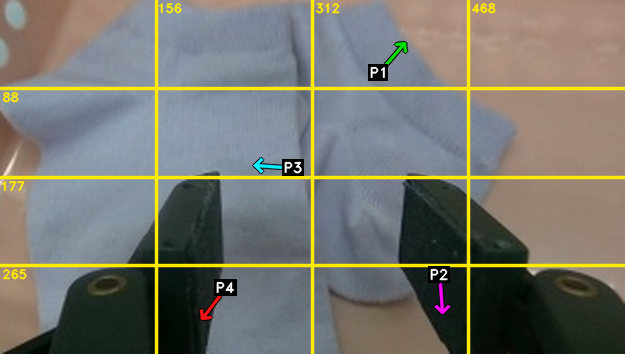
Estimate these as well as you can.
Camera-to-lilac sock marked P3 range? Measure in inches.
Close to 4.8 inches.
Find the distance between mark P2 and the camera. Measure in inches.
It's 3.2 inches away.
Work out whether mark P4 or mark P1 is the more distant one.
I'd go with mark P1.
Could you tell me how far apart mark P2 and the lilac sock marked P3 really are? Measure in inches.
Estimated: 2.5 inches.
